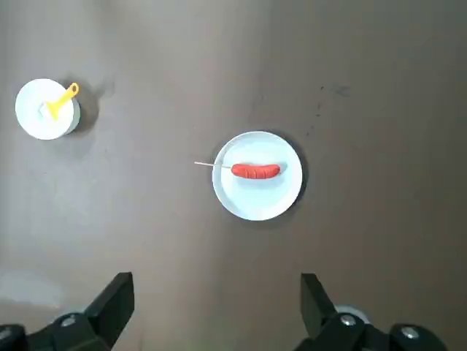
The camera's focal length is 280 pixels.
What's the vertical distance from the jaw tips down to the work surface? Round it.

45 centimeters

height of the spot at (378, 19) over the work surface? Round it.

0 centimeters

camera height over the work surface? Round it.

60 centimeters

